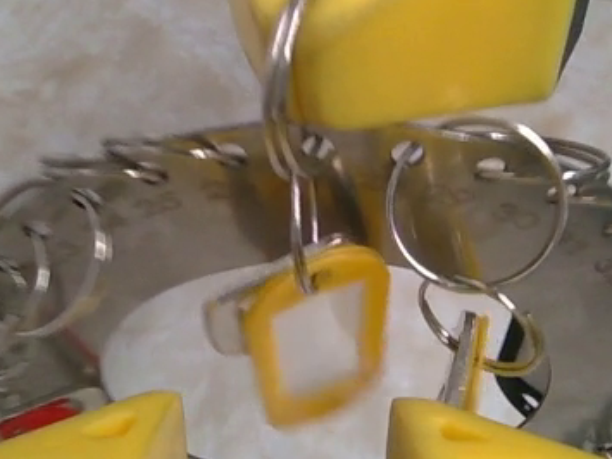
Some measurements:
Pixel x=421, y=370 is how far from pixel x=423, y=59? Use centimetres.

approx. 27.7 centimetres

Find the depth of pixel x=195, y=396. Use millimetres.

approx. 337 millimetres

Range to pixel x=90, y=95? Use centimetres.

approx. 46.1 centimetres

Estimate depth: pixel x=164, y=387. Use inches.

approx. 13.4 inches

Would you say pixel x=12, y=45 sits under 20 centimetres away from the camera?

nope

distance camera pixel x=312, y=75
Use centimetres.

approx. 7.3 centimetres

